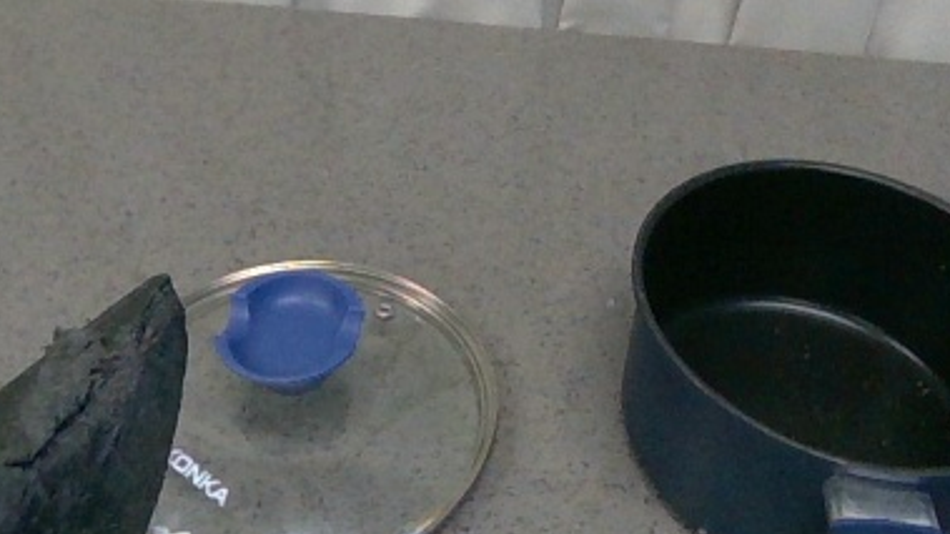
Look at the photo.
Work out how far the gripper fingertips are from the pot at (823,402). [cm] Roughly is fine. Just the number.

38

Work out how far the gripper fingertips are from the lid at (322,460). [cm] Roughly is fine. Just the number.

34

